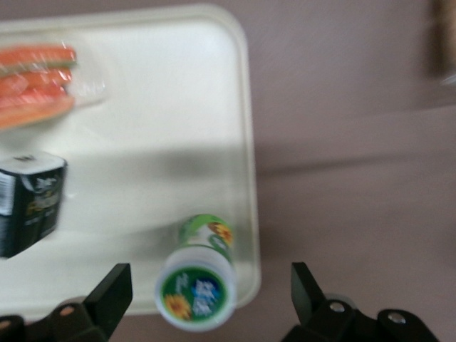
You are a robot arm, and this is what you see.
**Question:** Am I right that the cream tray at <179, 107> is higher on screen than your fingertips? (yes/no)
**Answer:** Yes.

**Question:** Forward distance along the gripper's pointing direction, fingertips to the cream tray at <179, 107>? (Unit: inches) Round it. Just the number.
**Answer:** 4

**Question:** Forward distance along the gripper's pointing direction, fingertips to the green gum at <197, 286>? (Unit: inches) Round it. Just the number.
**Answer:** 1

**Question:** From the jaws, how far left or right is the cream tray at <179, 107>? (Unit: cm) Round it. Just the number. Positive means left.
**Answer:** 4

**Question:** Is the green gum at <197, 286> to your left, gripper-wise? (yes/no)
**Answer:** Yes.

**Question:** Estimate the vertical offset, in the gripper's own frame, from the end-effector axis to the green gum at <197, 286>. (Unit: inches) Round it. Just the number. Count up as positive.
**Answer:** -1

